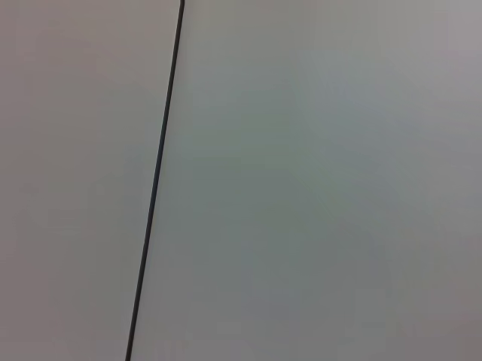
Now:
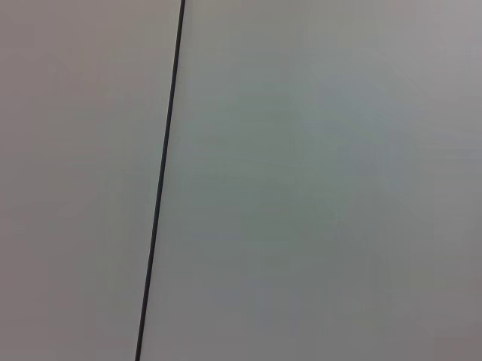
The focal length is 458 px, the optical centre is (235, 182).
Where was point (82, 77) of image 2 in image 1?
[77, 49]
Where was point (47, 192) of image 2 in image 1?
[37, 169]
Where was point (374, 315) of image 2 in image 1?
[380, 309]
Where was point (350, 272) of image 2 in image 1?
[356, 264]
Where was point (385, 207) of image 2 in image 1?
[394, 196]
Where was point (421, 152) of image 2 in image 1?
[434, 140]
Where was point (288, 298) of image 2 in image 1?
[289, 289]
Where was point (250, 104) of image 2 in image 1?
[255, 84]
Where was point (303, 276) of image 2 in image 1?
[307, 266]
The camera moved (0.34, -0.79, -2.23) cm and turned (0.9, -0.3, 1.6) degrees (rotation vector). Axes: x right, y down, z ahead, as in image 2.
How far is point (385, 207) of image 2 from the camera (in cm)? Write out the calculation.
Match in image 1: (394, 196)
Lens distortion: small
Corrected for the turn = (394, 196) rotated by (-0.9, 0.3, -1.6) degrees = (397, 199)
Parallax in x = 397 - 385 = 12 px
Pixels from centre = 397 - 235 = 162 px
Depth = (focal length * move right - pixels from centre * move ahead) / parallax = (458 * 0.34 - 162 * (-2.23)) / 12 = (155.72 - (-361.26)) / 12 = 516.98 / 12 = 43.1 cm
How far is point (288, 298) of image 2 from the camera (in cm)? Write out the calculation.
Match in image 1: (289, 289)
Lens distortion: small
Corrected for the turn = (289, 289) rotated by (-0.9, 0.3, -1.6) degrees = (295, 295)
Parallax in x = 295 - 288 = 7 px, too small to triangulate
Estimated depth: about 39.9 cm
